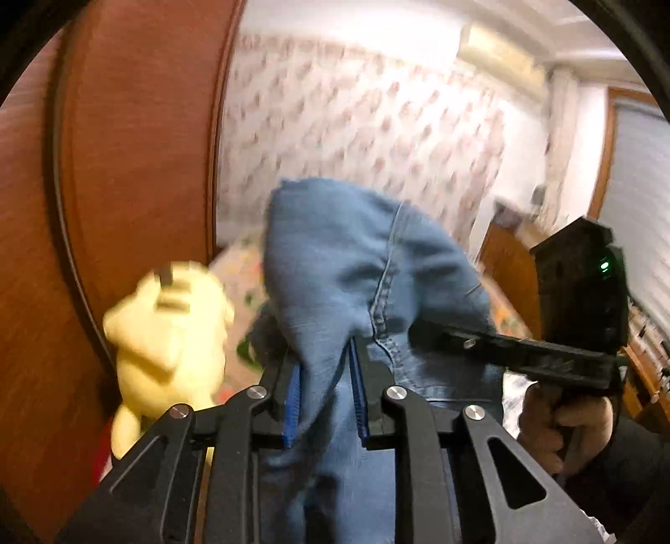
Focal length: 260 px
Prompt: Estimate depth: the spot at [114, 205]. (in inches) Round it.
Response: 15 inches

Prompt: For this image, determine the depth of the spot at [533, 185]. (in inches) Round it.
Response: 66 inches

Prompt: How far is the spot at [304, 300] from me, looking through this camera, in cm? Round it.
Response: 12 centimeters

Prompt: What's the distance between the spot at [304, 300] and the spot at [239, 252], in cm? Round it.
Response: 100 centimeters

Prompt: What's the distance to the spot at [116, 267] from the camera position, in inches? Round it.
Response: 17 inches

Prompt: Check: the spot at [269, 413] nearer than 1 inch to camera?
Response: No

